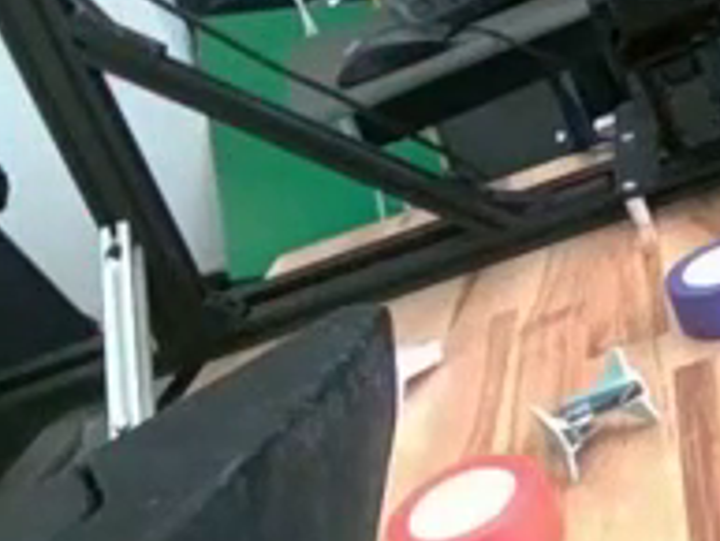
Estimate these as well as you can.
Measure how much further back point 535,539 is relative to point 195,416.
about 15 inches
Measure how much further back point 550,524 is relative to point 76,498.
about 16 inches
Measure how much further back point 65,54 is relative to point 337,397.
about 27 inches
depth of point 210,240
about 149 inches
Estimate, in the real 3D scene, the distance from point 65,54 to point 195,416.
about 29 inches
